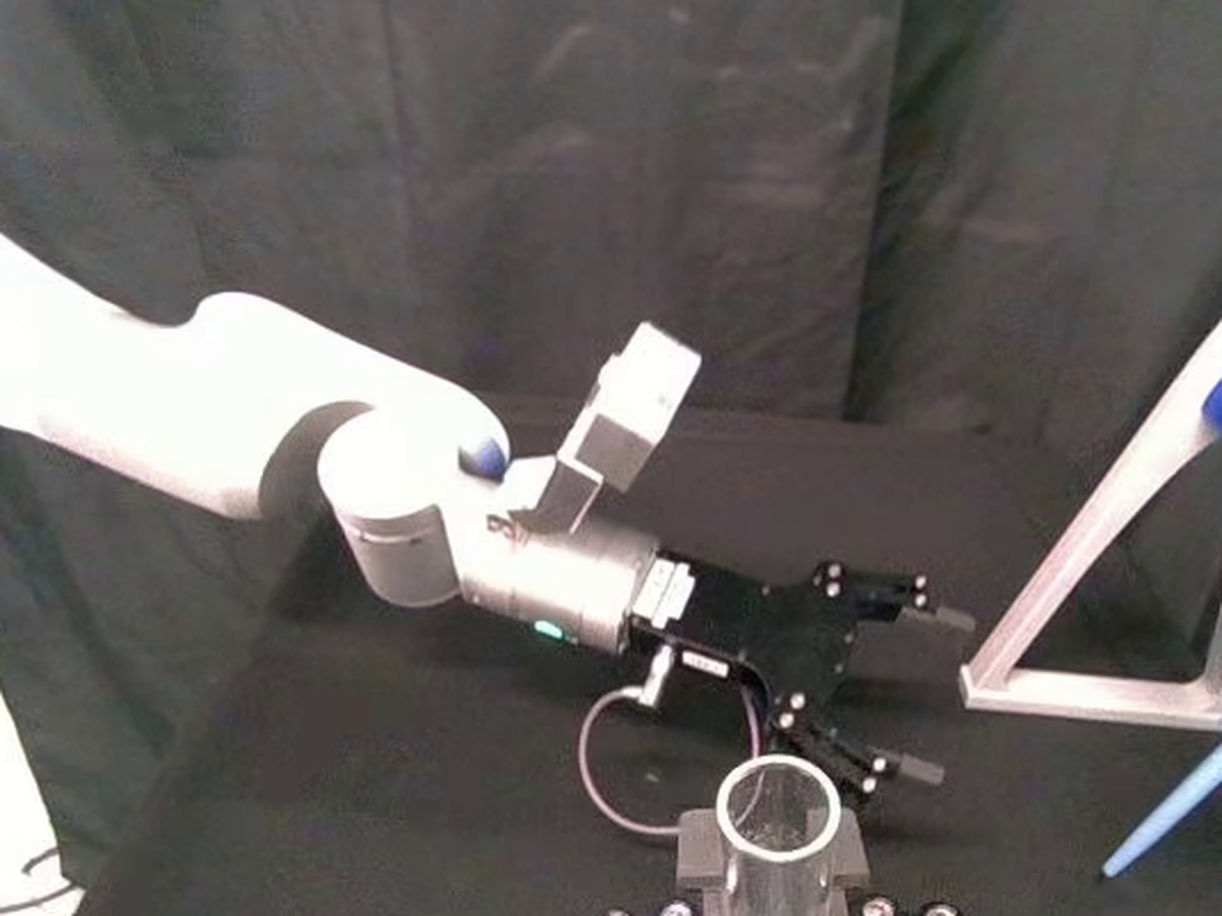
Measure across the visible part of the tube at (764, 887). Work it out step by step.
Physical size ≈ 1.6 cm
Edges: (725, 887), (830, 887)
Size in pixels = 830 − 725 = 105 px
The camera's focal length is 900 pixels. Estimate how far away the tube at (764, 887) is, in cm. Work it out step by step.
Depth = focal length × physical size ÷ size in pixels = 900 × 1.6 ÷ 105 = 13.7 cm
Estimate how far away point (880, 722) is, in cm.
52.2
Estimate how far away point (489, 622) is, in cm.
55.7
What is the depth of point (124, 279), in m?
0.808
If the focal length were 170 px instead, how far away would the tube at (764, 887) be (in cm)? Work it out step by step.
Depth = focal length × physical size ÷ size in pixels = 170 × 1.6 ÷ 105 = 2.6 cm
